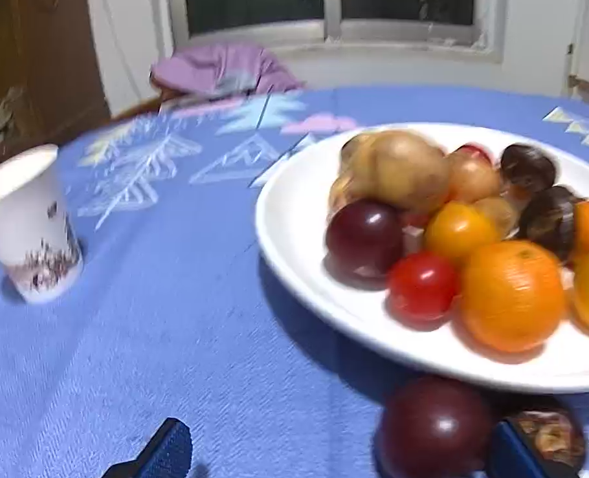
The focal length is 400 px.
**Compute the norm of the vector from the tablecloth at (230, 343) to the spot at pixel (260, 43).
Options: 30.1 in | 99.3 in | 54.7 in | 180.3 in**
54.7 in

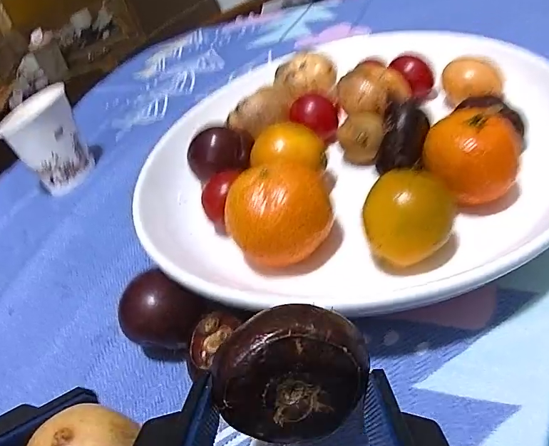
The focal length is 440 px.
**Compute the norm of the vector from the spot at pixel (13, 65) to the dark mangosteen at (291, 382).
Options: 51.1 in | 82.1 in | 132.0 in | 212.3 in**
82.1 in

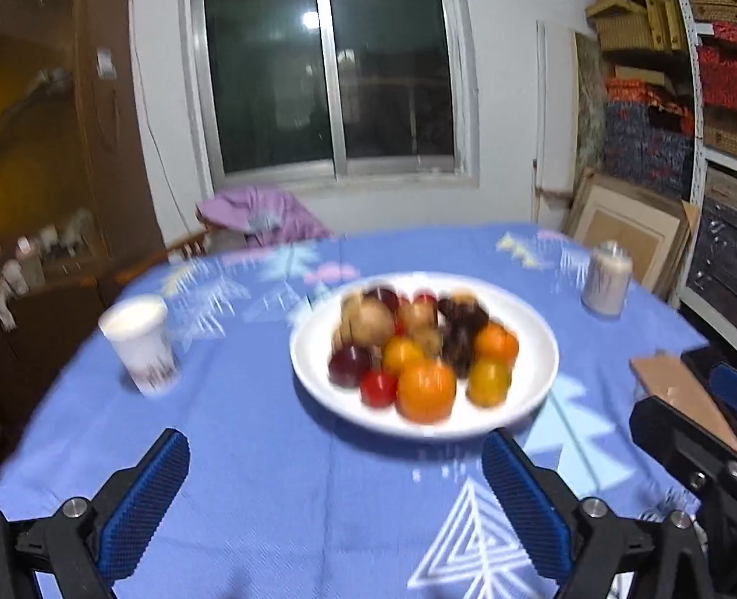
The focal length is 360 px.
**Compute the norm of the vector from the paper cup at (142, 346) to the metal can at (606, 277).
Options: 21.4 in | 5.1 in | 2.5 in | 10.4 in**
21.4 in

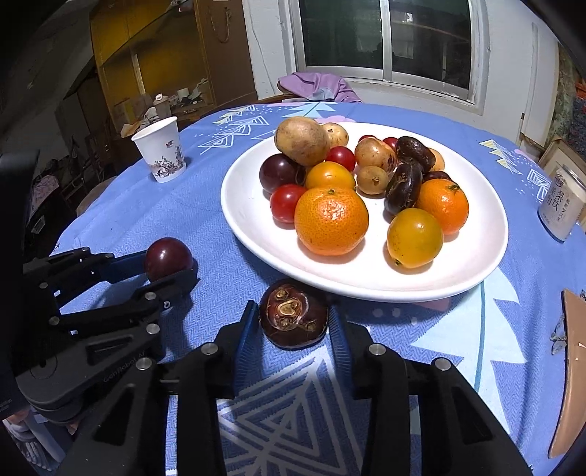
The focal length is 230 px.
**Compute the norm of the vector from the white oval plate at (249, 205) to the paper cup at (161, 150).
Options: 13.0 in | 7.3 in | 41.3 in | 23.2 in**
7.3 in

